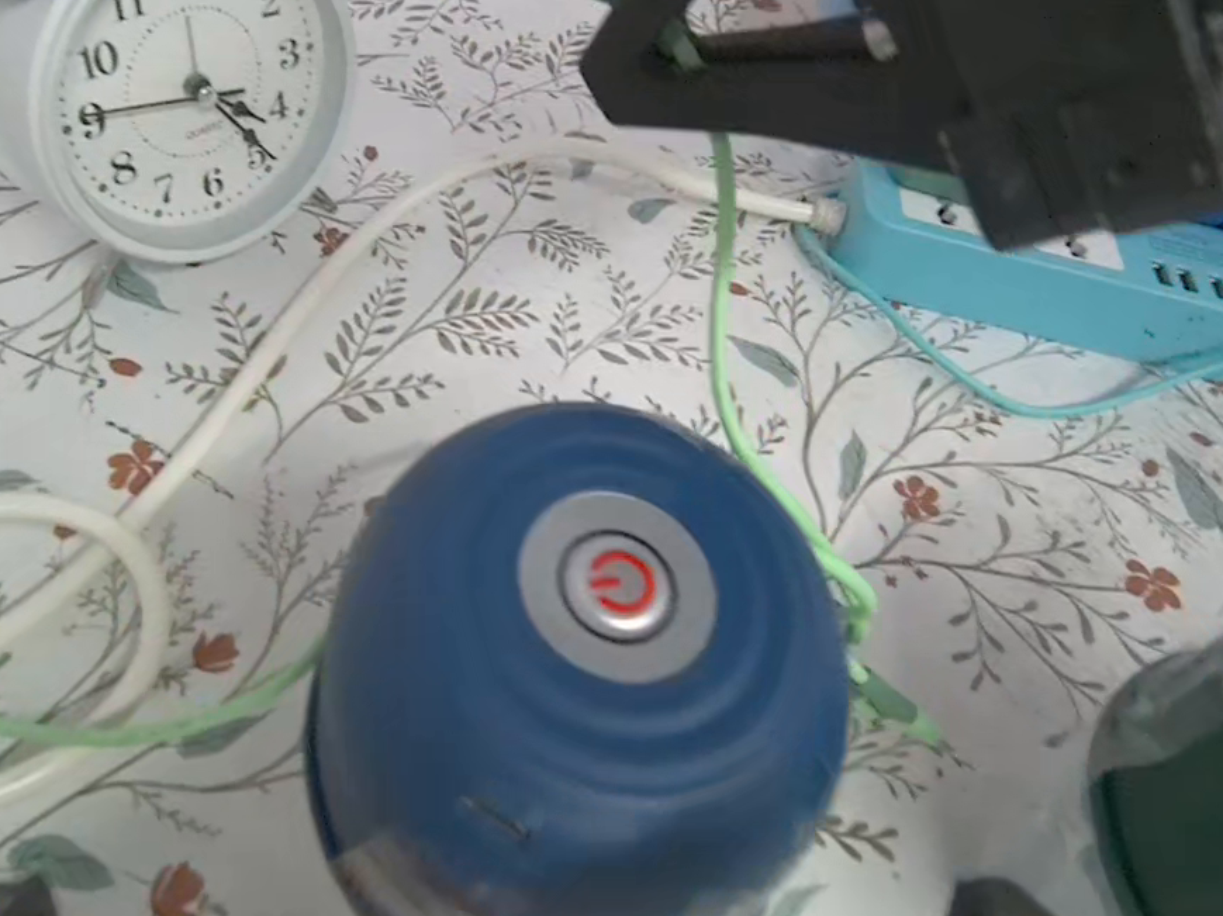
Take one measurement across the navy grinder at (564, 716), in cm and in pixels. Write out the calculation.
Actual span ≈ 7.6 cm
Opposite edges: (326, 639), (829, 802)
Span in the image = √((829 − 326)² + (802 − 639)²) = 529 px
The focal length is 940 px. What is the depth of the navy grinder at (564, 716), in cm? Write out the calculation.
Distance = focal length × actual span / span in the image = 940 × 7.6 / 529 = 13.5 cm
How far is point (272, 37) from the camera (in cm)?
26.6
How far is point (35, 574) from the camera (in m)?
0.246
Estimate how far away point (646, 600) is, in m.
0.136
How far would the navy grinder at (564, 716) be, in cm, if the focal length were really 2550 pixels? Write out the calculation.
Distance = focal length × actual span / span in the image = 2550 × 7.6 / 529 = 36.6 cm
